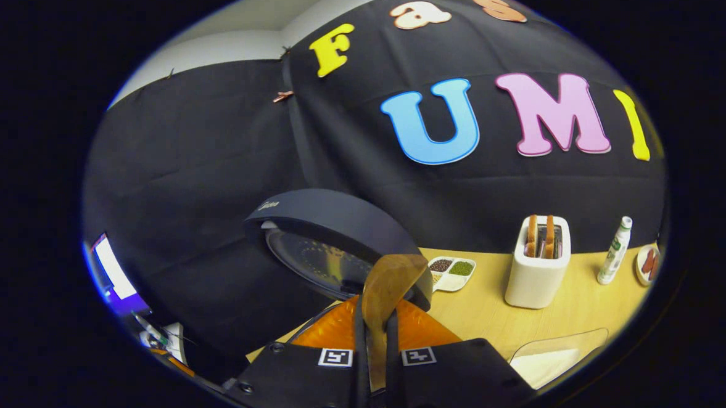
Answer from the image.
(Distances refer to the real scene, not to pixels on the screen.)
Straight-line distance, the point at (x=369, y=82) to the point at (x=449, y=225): 28.1 inches.
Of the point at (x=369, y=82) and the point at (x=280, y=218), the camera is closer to the point at (x=280, y=218).
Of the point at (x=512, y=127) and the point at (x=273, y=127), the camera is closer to the point at (x=512, y=127).
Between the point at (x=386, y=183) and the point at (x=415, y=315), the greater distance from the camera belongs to the point at (x=386, y=183).
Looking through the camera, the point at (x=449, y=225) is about 27.5 inches away.
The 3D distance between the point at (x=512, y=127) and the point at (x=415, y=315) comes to 25.8 inches.
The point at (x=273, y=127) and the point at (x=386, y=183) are 24.8 inches apart.
